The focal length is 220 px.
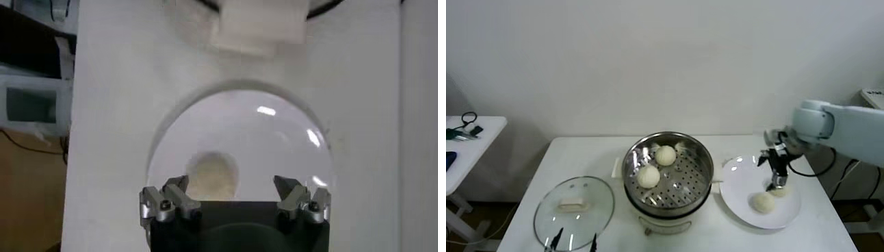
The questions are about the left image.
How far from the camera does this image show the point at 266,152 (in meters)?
0.39

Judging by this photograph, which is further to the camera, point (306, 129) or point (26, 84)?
point (26, 84)

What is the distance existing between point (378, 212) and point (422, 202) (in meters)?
0.07

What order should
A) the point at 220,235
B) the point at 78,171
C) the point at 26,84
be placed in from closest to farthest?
the point at 220,235
the point at 78,171
the point at 26,84

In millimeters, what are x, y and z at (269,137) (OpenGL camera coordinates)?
(84, -18, -391)

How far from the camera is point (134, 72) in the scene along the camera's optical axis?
0.38 meters

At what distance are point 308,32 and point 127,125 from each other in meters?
0.36

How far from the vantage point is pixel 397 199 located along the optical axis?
0.42 m

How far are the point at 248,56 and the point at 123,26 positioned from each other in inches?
8.61

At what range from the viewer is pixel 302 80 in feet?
1.34

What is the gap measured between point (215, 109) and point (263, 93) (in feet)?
0.27

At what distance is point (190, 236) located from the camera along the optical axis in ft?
0.42

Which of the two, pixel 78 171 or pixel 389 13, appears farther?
pixel 389 13

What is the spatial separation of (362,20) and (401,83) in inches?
5.66

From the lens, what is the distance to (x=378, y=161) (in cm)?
42.1

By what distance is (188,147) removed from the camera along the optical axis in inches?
14.56

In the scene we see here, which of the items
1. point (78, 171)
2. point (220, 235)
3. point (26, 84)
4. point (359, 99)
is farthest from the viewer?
point (26, 84)

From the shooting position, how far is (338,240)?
0.41 meters

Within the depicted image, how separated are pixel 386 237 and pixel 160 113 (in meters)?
0.48

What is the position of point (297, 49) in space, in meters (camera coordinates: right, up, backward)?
(0.139, 0.141, -0.409)

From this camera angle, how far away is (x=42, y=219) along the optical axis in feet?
2.76

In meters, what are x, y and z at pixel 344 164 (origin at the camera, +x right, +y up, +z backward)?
(0.229, -0.068, -0.412)

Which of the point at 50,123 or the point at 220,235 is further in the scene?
the point at 50,123
